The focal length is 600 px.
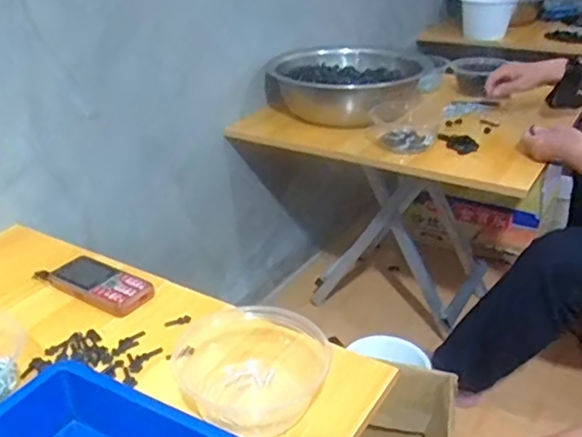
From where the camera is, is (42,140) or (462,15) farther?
(462,15)

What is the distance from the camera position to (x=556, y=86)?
117.6 centimetres

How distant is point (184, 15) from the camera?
111.3 cm

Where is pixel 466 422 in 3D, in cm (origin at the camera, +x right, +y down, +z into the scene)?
(35.8, 41.7, 121.6)

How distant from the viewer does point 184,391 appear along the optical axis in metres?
0.557

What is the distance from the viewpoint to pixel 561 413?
1.209 meters

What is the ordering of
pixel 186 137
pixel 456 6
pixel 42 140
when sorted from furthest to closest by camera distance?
1. pixel 456 6
2. pixel 186 137
3. pixel 42 140

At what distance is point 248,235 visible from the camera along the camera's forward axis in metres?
1.446

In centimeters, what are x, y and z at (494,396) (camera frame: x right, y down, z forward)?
(41.1, 36.1, 121.0)

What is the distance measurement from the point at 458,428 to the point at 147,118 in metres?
0.870

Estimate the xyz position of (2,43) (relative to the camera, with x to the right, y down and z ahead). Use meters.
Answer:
(-0.383, -0.231, 0.784)

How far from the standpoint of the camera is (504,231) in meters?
1.700

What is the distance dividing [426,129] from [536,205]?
2.090 ft

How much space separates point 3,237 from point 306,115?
69.3cm

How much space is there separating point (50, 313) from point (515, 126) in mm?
1083

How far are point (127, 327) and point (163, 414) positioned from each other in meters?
0.206

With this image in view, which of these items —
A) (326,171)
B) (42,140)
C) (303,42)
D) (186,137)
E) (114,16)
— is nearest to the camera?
(42,140)

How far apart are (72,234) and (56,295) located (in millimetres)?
301

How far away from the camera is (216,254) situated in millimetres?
1341

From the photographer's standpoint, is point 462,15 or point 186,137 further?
point 462,15

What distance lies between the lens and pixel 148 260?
113.2 centimetres

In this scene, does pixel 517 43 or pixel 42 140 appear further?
pixel 517 43

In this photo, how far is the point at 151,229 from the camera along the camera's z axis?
1.140 metres
